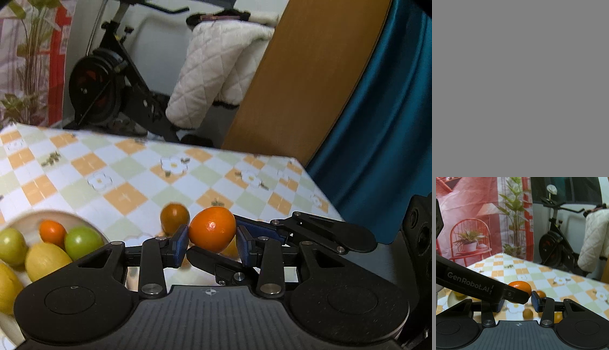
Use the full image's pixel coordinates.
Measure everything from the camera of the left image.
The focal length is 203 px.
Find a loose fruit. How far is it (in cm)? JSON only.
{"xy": [174, 217], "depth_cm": 27.0}
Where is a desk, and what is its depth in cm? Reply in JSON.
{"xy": [113, 172], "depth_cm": 33.4}
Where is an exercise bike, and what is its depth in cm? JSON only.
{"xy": [108, 81], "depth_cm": 90.7}
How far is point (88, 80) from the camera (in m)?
0.93
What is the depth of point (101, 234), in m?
0.21
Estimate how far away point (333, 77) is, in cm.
47.8
